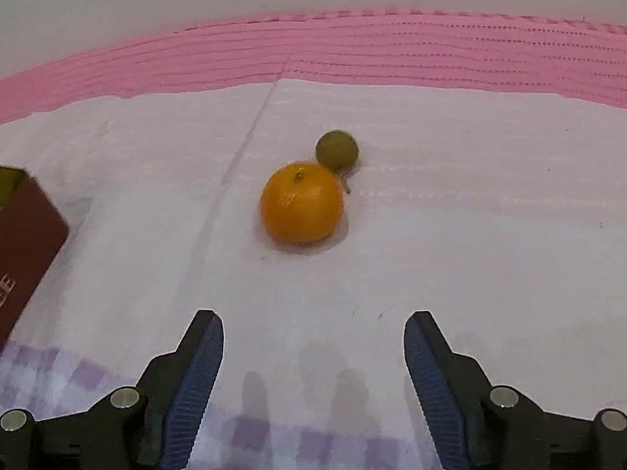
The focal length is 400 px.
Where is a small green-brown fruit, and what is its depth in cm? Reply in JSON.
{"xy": [337, 148], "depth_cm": 21.8}
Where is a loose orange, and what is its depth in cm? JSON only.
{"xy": [302, 203], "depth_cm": 18.1}
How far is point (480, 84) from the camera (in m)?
0.279
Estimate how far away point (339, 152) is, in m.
0.218
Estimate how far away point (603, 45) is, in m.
0.297
